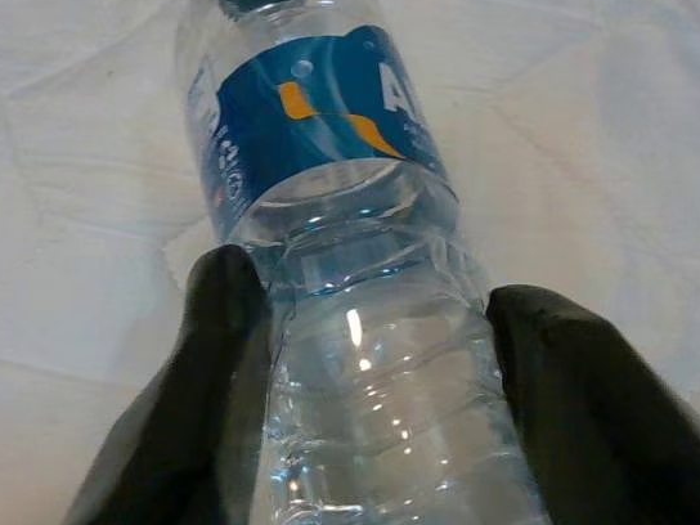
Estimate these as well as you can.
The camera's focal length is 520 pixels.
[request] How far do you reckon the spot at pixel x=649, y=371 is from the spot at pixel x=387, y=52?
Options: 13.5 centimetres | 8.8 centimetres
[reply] 8.8 centimetres
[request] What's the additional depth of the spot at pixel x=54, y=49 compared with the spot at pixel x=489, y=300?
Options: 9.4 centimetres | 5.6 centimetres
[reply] 9.4 centimetres
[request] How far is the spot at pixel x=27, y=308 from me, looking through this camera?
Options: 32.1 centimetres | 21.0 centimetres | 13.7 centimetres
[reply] 13.7 centimetres
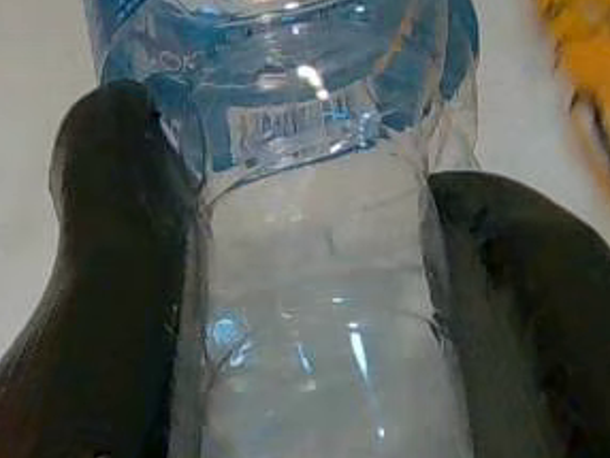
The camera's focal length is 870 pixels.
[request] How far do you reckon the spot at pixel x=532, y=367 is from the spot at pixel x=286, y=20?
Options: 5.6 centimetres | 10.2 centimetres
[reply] 5.6 centimetres
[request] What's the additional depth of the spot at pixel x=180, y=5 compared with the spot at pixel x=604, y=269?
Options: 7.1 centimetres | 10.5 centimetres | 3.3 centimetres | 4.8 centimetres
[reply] 3.3 centimetres
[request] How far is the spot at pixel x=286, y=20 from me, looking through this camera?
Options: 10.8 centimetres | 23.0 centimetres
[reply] 10.8 centimetres
